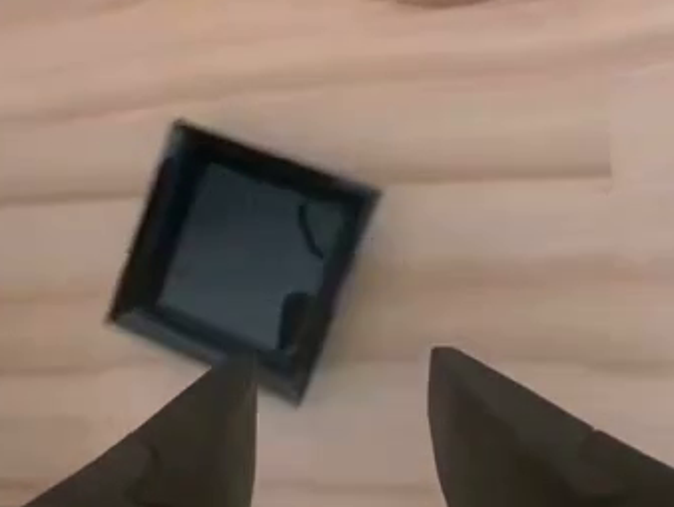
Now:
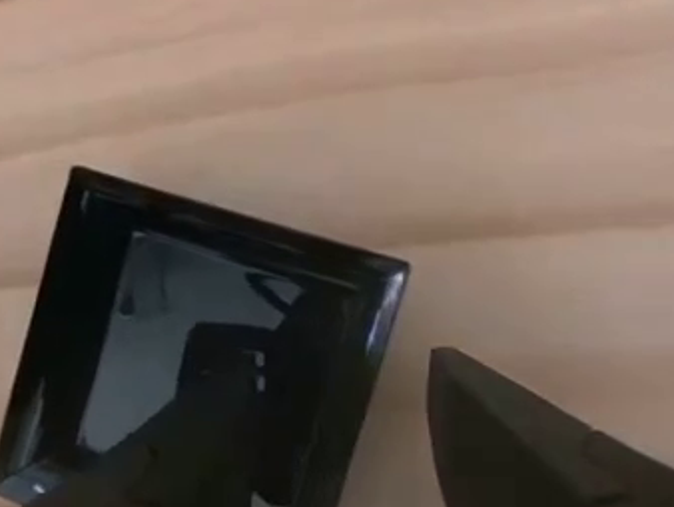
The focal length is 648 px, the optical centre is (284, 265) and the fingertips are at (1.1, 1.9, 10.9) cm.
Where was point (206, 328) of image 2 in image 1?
[255, 228]
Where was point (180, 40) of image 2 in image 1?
[248, 40]
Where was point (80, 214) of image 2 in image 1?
[182, 149]
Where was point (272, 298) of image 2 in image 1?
[297, 210]
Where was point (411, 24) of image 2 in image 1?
[398, 41]
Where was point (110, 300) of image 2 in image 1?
[186, 209]
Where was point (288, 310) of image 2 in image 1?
[306, 218]
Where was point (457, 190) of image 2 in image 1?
[416, 150]
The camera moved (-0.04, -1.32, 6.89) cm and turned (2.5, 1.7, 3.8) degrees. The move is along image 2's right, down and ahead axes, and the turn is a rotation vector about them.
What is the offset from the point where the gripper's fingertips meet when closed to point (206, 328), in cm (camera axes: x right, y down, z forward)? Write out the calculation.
In image 1: (255, 228)
Lens distortion: small
Without the rotation = (255, 228) rotated by (-2.5, -1.7, -3.8) degrees = (234, 259)
Disparity in y = 259 - 328 = -69 px
Pixels from centre = 259 - 265 = -6 px
Depth = (focal length · move down - pixels from centre · move ahead) / disparity = (648 · (-1.32) - (-6) · 6.89) / (-69) = (-855.36 - (-41.34)) / (-69) = -814.02 / (-69) = 11.8 cm
Right of the camera = (x - centre x) · depth / focal length = (206 - 284) · 11.8 / 648 = -1.4 cm
Down from the camera = (y - centre y) · depth / focal length = (328 - 265) · 11.8 / 648 = 1.1 cm
From the fingertips = (right, down, depth) - fingertips = (-1.4, 1.1, 11.8) - (1.1, 1.9, 10.9) = (-2.5, -0.8, 0.9) cm
Would the fingertips close on that exact spot? maybe
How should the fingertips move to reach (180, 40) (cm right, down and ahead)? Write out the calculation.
In image 1: (248, 40)
Lens distortion: small
Without the rotation = (248, 40) rotated by (-2.5, -1.7, -3.8) degrees = (216, 74)
Disparity in x = 216 - 180 = 36 px
Pixels from centre = 216 - 284 = -68 px
Depth = (focal length · move right - pixels from centre · move ahead) / disparity = (648 · (-0.04) - (-68) · 6.89) / 36 = (-25.92 - (-468.52)) / 36 = 442.6 / 36 = 12.3 cm
Right of the camera = (x - centre x) · depth / focal length = (180 - 284) · 12.3 / 648 = -2.0 cm
Down from the camera = (y - centre y) · depth / focal length = (40 - 265) · 12.3 / 648 = -4.3 cm
From the fingertips = (right, down, depth) - fingertips = (-2.0, -4.3, 12.3) - (1.1, 1.9, 10.9) = (-3.1, -6.2, 1.4) cm
Would the fingertips close on that exact spot? no
